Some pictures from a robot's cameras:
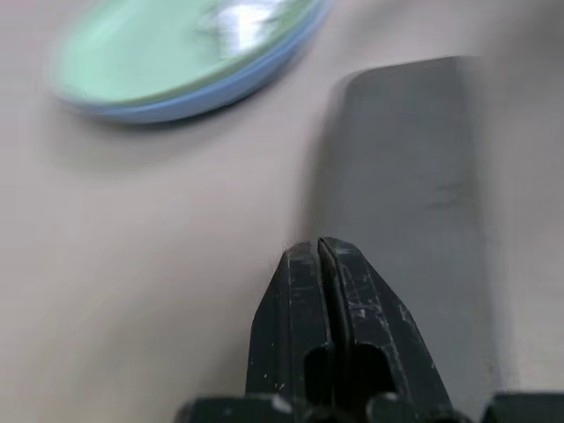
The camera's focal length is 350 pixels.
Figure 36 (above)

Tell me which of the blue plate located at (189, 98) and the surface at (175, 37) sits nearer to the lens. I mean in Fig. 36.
the blue plate located at (189, 98)
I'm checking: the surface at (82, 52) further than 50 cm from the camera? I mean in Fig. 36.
nope
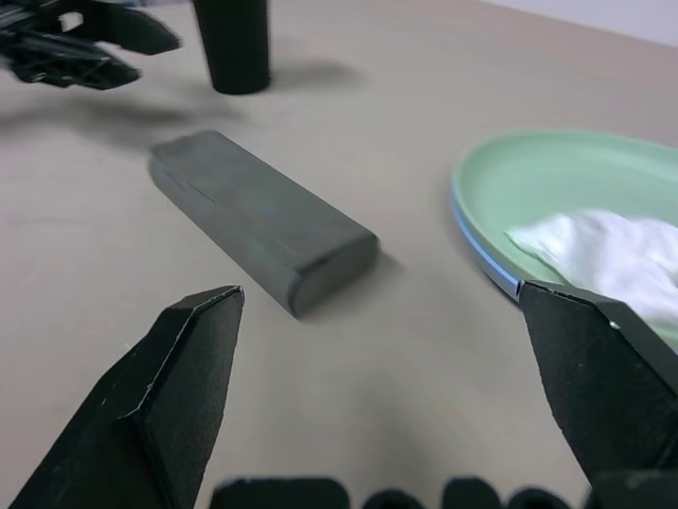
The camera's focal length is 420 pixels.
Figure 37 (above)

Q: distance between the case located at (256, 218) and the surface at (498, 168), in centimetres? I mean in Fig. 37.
15.9 cm
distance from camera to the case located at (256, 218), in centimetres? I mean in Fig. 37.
21.2 cm
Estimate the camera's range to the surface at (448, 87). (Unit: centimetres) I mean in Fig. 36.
15.4 cm
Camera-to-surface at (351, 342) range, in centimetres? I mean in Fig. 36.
6.1 cm
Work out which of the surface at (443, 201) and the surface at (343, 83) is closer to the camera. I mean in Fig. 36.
the surface at (443, 201)
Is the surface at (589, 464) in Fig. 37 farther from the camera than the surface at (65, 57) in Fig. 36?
nope
